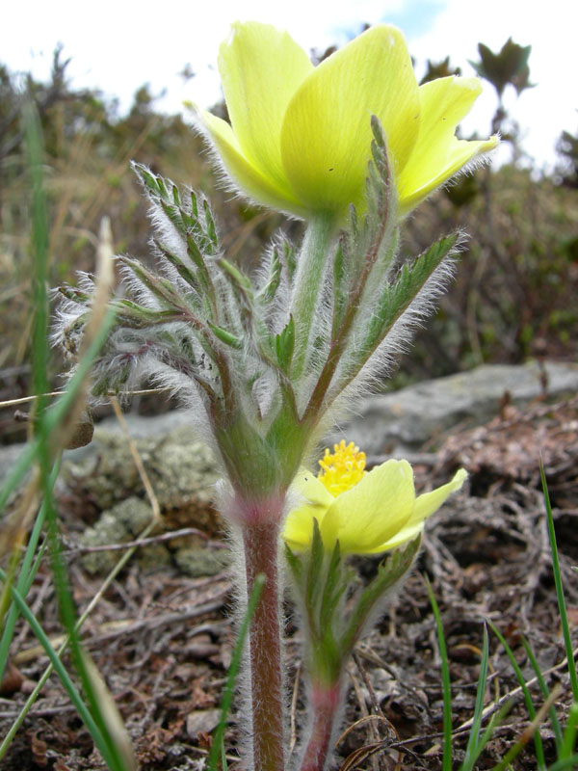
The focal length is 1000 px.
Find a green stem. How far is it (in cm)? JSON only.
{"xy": [310, 285], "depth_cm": 19.1}
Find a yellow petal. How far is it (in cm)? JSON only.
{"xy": [347, 118], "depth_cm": 18.1}
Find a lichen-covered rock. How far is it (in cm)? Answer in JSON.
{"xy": [132, 505], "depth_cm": 33.8}
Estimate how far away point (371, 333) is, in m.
0.185
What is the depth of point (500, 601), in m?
0.278
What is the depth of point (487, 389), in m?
0.442
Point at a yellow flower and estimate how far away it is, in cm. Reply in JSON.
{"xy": [332, 120], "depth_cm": 18.1}
